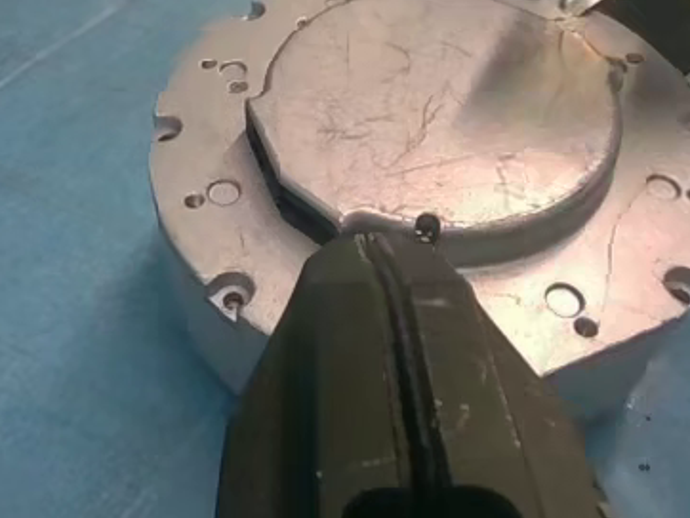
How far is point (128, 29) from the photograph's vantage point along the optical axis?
0.206m

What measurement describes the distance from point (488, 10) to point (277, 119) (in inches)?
1.77

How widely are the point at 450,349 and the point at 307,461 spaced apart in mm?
16

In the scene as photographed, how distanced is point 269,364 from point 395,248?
0.023 metres

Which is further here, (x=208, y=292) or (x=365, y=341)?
(x=208, y=292)

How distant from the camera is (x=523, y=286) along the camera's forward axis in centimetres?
10.6

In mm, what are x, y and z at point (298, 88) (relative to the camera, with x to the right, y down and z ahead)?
(-8, -28, 120)

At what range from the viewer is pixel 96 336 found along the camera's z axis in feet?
0.456

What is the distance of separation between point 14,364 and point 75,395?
0.045 feet

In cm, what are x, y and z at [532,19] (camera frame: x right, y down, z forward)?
(3.3, -4.2, 13.0)

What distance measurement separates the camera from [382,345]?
72 millimetres

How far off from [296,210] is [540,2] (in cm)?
6.3

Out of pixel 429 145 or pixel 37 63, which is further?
pixel 37 63

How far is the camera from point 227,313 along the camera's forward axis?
0.103m

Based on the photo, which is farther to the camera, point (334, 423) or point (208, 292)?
point (208, 292)

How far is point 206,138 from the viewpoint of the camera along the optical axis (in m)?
0.121

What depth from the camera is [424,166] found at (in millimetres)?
111

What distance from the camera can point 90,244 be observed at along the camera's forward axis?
0.503 feet

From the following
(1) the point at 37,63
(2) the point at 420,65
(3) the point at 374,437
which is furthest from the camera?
(1) the point at 37,63

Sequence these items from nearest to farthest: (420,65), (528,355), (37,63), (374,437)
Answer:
(374,437)
(528,355)
(420,65)
(37,63)

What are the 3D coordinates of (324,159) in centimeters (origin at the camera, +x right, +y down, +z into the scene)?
(-0.3, -1.5, 11.1)

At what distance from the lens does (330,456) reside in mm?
62

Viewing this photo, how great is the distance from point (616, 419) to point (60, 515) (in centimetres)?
9.3
